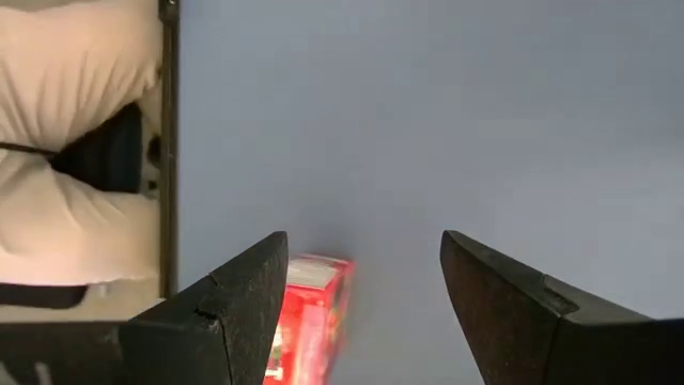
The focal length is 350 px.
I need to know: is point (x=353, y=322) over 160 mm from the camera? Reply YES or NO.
YES

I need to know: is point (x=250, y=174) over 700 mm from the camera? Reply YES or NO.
NO

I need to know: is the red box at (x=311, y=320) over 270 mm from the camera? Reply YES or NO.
NO

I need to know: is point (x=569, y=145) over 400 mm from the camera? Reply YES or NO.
NO

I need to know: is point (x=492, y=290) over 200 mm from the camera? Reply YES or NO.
NO

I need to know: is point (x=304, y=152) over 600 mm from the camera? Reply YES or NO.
NO

